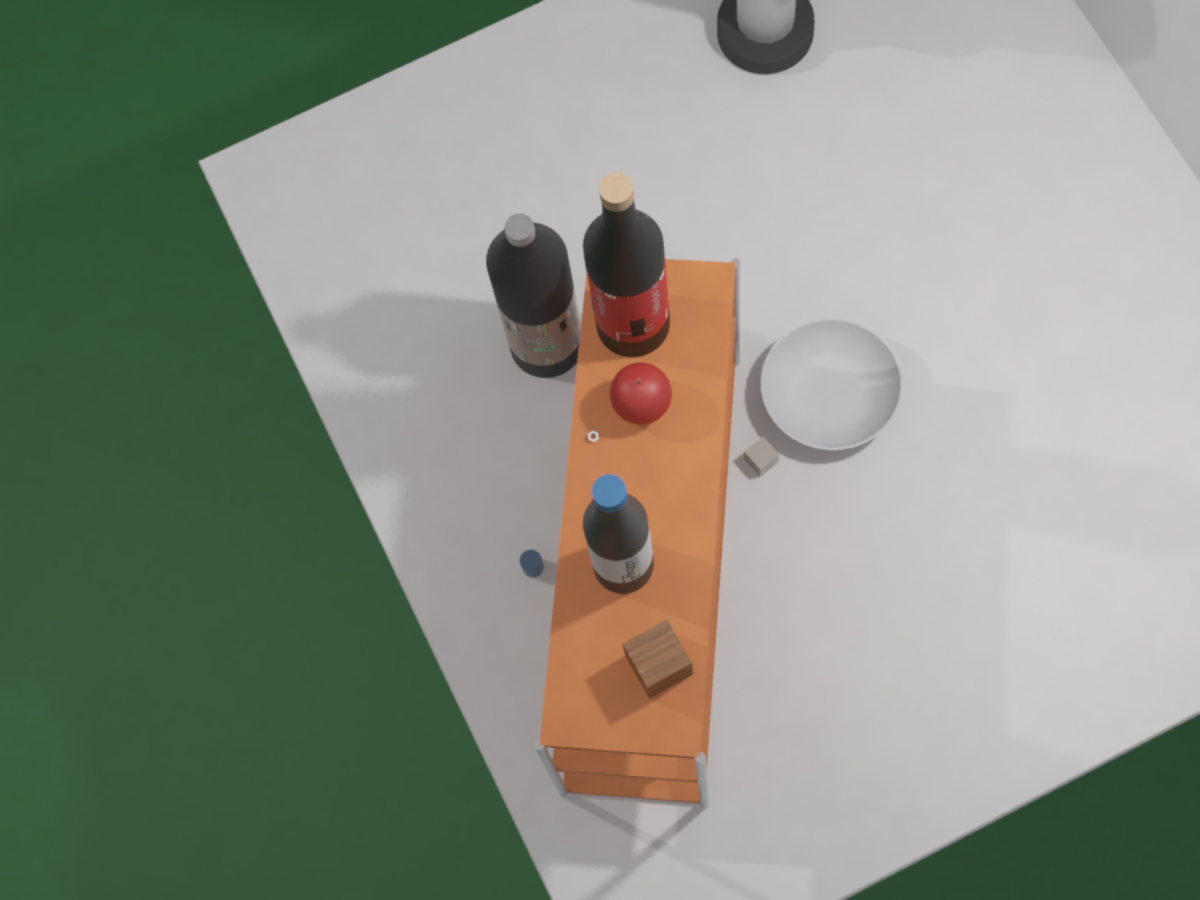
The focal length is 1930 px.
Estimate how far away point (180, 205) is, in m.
3.130
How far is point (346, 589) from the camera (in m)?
2.894
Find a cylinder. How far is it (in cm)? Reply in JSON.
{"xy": [531, 563], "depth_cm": 214.9}
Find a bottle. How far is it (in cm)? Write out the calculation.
Location: (535, 296)
Edges: (497, 306), (573, 284)
Apparent size = √((573 - 497)² + (306 - 284)²) = 79 px
Real size ≈ 8.5 cm
Depth = focal length × real size / apparent size = 1930 × 8.5 / 79 = 207.7 cm
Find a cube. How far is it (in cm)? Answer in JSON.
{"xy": [761, 456], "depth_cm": 217.5}
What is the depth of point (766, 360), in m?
2.201
